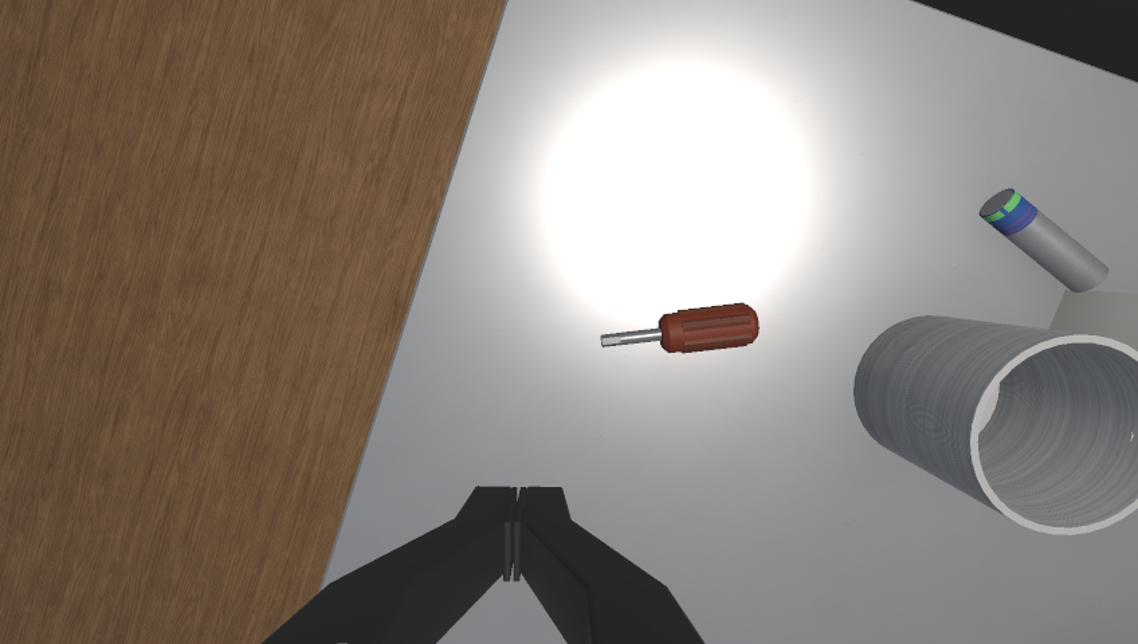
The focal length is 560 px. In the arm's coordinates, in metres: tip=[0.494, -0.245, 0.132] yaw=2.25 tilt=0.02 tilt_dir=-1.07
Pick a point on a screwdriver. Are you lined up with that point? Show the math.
Screwdriver: pixel (697, 329)
Where the gripper would land: (546, 382)
Gap right in the image ≈ 0.077 m
Gap up in the image ≈ 0.033 m
Image right, in the arm's axes = (cos(yaw), sin(yaw)) = (cos(2.25), sin(2.25)) = (-0.628, 0.778)
Image up, in the arm's axes = (-sin(yaw), cos(yaw)) = (-0.778, -0.628)
Move = gap right · image right + gap up · image up = 0.077 · (-0.628, 0.778) + 0.033 · (-0.778, -0.628) = (-0.074, 0.039) m
New position = tip + move = (0.494, -0.245) + (-0.074, 0.039) = (0.420, -0.206) m
Distance to move = √((-0.074)² + 0.039²) = 0.084 m
Lined up (within 0.02 m)? 0.084 ≥ 0.02, so no
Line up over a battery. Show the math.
Battery: pixel (1043, 240)
Where the gripper would land: (546, 382)
Gap right in the image ≈ 0.252 m
Gap up in the image ≈ 0.081 m
Image right, in the arm's axes = (cos(yaw), sin(yaw)) = (cos(2.25), sin(2.25)) = (-0.628, 0.778)
Image up, in the arm's axes = (-sin(yaw), cos(yaw)) = (-0.778, -0.628)
Move = gap right · image right + gap up · image up = 0.252 · (-0.628, 0.778) + 0.081 · (-0.778, -0.628) = (-0.221, 0.145) m
New position = tip + move = (0.494, -0.245) + (-0.221, 0.145) = (0.273, -0.100) m
Distance to move = √((-0.221)² + 0.145²) = 0.264 m
Lined up already (within 0.02 m)? 0.264 ≥ 0.02, so no
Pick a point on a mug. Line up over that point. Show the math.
Mug: pixel (1028, 424)
Where the gripper would land: (546, 382)
Gap right in the image ≈ 0.244 m
Gap up in the image ≈ -0.011 m
Image right, in the arm's axes = (cos(yaw), sin(yaw)) = (cos(2.25), sin(2.25)) = (-0.628, 0.778)
Image up, in the arm's axes = (-sin(yaw), cos(yaw)) = (-0.778, -0.628)
Move = gap right · image right + gap up · image up = 0.244 · (-0.628, 0.778) + (-0.011) · (-0.778, -0.628) = (-0.145, 0.197) m
New position = tip + move = (0.494, -0.245) + (-0.145, 0.197) = (0.349, -0.048) m
Distance to move = √((-0.145)² + 0.197²) = 0.245 m
Lined up already (within 0.02 m)? 0.245 ≥ 0.02, so no
